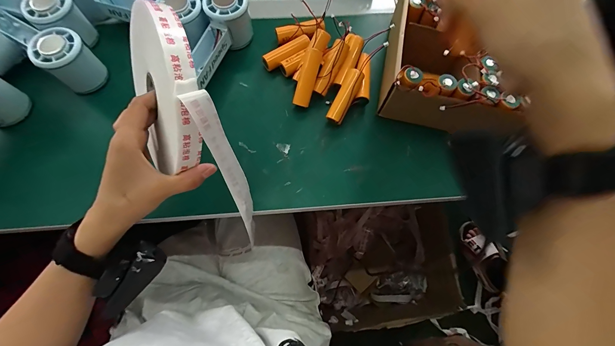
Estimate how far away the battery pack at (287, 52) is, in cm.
38.7
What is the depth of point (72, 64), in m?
0.318
